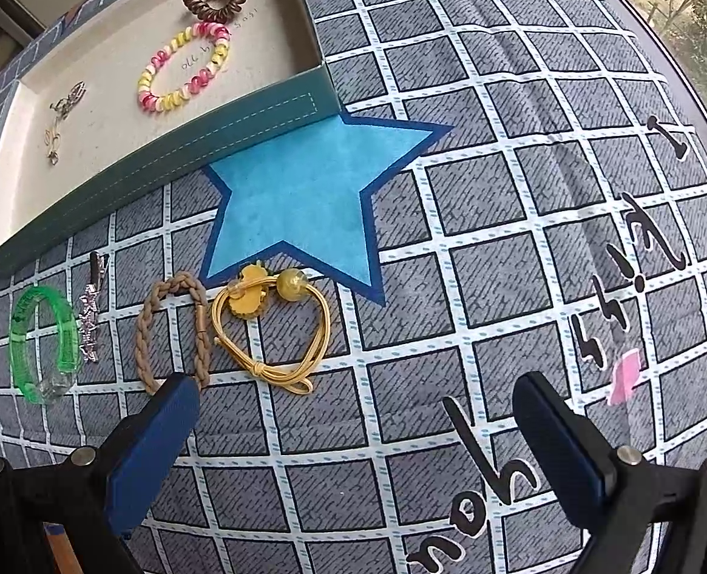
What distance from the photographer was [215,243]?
169mm

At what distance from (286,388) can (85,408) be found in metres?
0.130

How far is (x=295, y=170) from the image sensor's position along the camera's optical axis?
16.9 centimetres

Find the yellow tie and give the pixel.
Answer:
(274,323)

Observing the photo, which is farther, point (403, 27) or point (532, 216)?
point (403, 27)

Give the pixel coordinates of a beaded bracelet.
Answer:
(186, 68)

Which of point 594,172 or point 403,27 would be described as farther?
point 403,27

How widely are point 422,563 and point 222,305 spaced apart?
14.5cm

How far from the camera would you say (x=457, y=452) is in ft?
0.447

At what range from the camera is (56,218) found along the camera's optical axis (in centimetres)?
16.4

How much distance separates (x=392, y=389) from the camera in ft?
0.475

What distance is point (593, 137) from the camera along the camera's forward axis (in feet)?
0.479

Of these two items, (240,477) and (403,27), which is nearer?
(240,477)

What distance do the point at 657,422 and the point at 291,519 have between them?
172 mm

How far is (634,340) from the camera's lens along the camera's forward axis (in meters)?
0.129

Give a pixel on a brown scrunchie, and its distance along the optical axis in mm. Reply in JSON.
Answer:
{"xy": [215, 0], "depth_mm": 204}

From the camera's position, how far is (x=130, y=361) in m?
0.168

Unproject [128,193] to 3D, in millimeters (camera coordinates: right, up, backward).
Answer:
(-124, 50, -174)

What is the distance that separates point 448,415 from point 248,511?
10.1 centimetres

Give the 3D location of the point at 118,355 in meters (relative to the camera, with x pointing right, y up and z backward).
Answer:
(-0.126, -0.038, -0.170)
